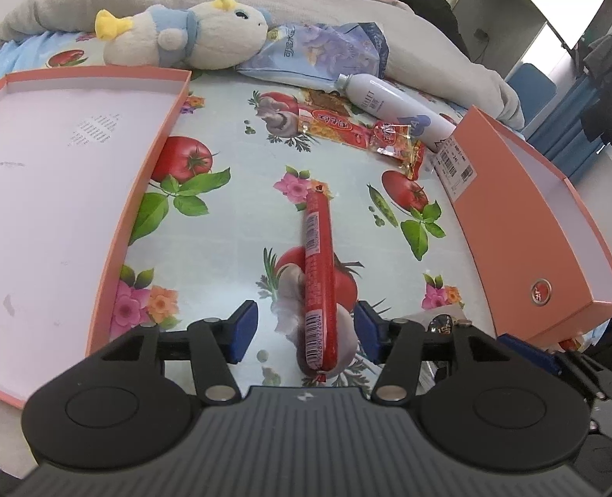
(1) Next: the salmon-pink cardboard box at (512, 244) or the long red plastic-wrapped sausage stick at (317, 275), which is closer to the camera?
Solution: The long red plastic-wrapped sausage stick.
(2) How far back from the lens is pixel (542, 305)?
Solution: About 204mm.
(3) Tell me which of pixel (168, 316) and pixel (340, 262) sits nearer to the lens.
Solution: Pixel (168, 316).
(4) In the actual world, the long red plastic-wrapped sausage stick at (317, 275) is how far from pixel (256, 263)?
Solution: About 46mm.
(5) how far apart pixel (139, 66) and the salmon-pink cardboard box at (512, 244)
Solution: About 465mm.
(6) what is distance of pixel (264, 200) to the camera
Solution: About 246mm.
(7) In terms of distance to the camera, which is greater: pixel (256, 263) or pixel (139, 66)?
Solution: Pixel (139, 66).
(8) Pixel (542, 305) to pixel (340, 262), how far?
Solution: About 204mm.
